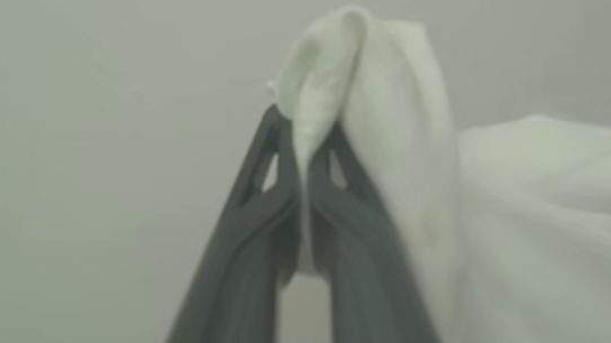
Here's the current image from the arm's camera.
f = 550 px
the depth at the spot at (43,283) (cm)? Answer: Around 45.7 centimetres.
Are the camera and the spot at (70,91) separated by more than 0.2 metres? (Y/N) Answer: Y
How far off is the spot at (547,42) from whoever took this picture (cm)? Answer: I'd say 44.7 centimetres.
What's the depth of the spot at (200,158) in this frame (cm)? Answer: About 44.7 centimetres from the camera.
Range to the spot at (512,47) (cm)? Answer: I'd estimate 43.8 centimetres.
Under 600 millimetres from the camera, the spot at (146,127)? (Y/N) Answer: Y
